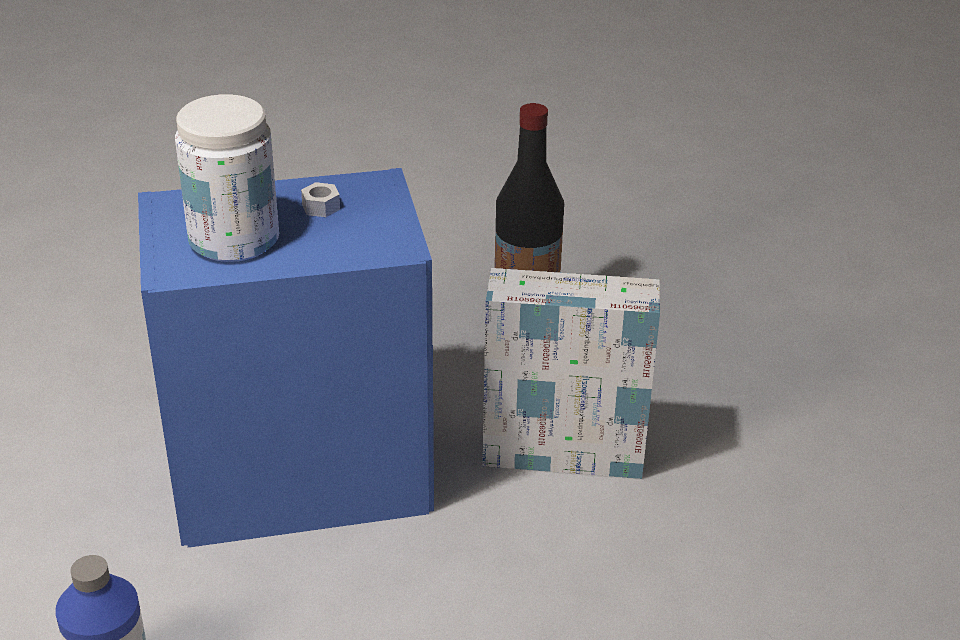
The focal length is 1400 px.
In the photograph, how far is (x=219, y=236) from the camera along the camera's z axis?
1.219 meters

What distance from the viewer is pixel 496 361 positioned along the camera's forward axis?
1399 millimetres

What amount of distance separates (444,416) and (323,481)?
0.219m

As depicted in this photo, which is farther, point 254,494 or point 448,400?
point 448,400

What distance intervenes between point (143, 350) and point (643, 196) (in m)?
0.715

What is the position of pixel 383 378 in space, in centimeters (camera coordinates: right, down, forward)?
(-9.0, 5.5, 131.0)

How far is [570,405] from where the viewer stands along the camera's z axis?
1.422 meters

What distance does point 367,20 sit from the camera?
2388mm

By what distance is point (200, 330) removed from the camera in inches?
48.63

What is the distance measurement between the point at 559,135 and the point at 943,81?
0.648 metres

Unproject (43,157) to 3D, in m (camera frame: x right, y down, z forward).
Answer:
(-0.622, -0.231, 1.998)

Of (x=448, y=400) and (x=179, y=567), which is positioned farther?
(x=448, y=400)

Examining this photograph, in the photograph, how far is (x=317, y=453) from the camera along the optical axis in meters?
1.346

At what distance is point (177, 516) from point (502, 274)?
0.395 m

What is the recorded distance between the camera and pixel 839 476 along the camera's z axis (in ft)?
4.851

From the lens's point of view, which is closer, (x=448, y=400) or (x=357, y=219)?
(x=357, y=219)

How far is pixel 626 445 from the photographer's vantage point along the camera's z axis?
1.446m
